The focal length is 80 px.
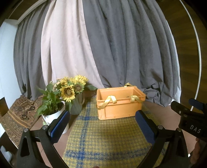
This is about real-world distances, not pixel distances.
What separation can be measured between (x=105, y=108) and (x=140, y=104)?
209mm

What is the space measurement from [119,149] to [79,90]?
1.181 ft

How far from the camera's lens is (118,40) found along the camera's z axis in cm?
48.4

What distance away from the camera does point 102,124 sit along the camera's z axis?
42.4cm

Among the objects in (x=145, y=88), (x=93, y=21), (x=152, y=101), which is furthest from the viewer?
(x=145, y=88)

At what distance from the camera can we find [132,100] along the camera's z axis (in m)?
0.403

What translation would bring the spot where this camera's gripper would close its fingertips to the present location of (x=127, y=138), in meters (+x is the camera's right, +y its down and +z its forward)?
(0.118, 0.203, 0.177)

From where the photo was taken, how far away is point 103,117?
1.472ft

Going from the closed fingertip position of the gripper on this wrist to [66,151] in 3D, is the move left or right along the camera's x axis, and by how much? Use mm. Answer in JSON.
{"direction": "left", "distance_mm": 163}

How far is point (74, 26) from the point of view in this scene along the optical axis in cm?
43.9

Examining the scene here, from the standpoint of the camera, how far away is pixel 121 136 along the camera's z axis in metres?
0.323

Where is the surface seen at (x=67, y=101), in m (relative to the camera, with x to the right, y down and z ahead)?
(-0.195, 0.076, 0.407)

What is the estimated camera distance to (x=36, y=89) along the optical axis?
59.2 centimetres

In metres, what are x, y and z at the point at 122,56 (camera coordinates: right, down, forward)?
(0.148, -0.233, 0.543)

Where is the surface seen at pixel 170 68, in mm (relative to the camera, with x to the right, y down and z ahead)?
(463, -133, 391)

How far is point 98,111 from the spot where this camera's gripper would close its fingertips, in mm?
360

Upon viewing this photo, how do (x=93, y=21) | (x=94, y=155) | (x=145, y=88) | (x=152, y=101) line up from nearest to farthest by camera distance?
(x=94, y=155), (x=93, y=21), (x=152, y=101), (x=145, y=88)

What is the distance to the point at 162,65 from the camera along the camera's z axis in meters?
0.460

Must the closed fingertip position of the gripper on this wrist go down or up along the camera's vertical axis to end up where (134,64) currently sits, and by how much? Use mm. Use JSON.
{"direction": "up", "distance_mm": 207}

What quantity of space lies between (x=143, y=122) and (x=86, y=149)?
0.316m

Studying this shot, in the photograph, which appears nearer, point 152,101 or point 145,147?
point 145,147

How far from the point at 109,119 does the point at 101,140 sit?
161 mm

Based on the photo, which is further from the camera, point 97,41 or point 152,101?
point 152,101

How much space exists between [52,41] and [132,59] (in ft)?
2.097

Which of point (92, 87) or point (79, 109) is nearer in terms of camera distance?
point (79, 109)

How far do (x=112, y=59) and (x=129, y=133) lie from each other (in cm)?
47.6

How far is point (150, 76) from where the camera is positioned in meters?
0.560
